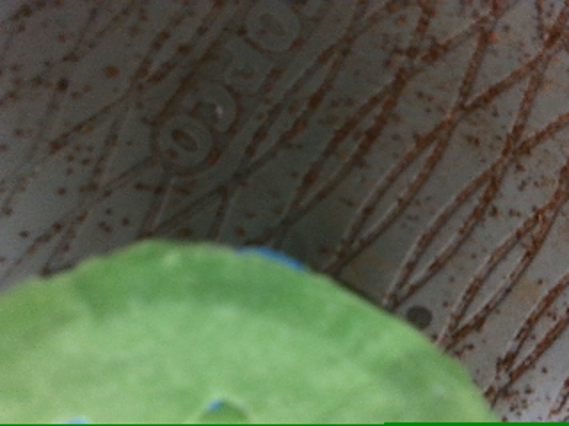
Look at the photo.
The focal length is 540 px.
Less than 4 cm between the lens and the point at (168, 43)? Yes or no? No
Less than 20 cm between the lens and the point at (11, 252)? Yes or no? Yes
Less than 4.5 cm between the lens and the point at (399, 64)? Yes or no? No
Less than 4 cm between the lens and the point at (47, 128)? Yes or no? No
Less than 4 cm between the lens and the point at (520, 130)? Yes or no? No
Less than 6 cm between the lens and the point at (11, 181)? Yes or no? No
